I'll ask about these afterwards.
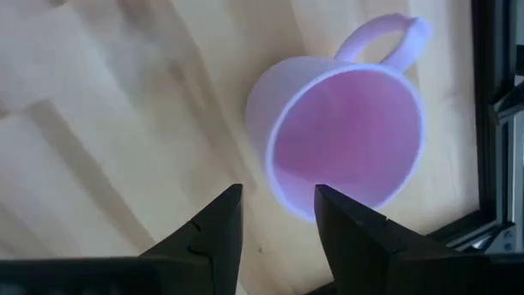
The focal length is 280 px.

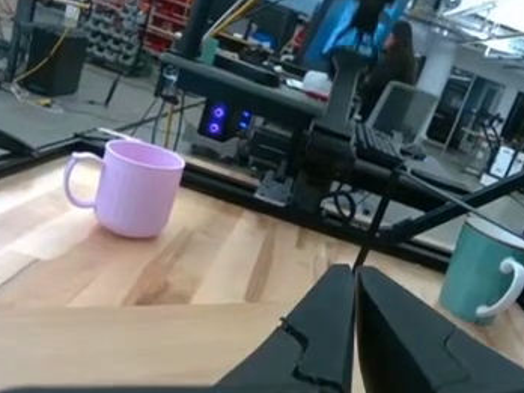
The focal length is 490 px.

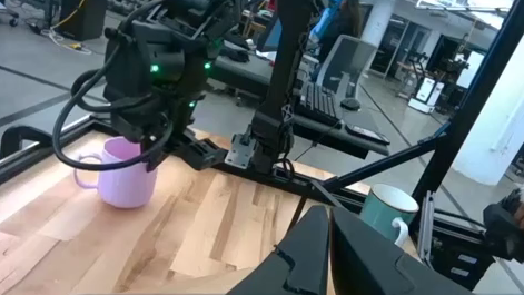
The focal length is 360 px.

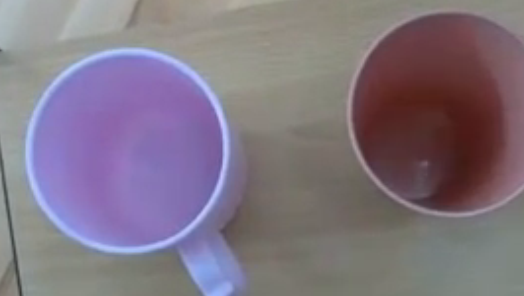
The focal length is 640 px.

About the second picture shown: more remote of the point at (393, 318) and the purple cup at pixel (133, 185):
the purple cup at pixel (133, 185)
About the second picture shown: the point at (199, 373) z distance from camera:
34.4 centimeters
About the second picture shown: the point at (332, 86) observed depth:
72.6 centimeters
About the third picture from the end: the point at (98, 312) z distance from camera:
37.9 centimeters
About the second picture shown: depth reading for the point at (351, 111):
73.7 centimeters
